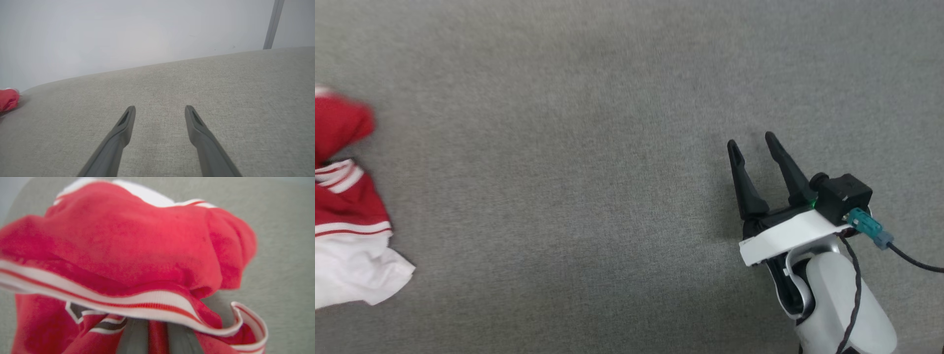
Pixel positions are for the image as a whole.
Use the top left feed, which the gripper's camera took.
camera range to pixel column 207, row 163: 6 cm
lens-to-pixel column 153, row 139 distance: 15 cm
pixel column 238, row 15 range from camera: 38 cm
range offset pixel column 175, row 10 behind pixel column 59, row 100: 10 cm
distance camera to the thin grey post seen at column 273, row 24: 41 cm
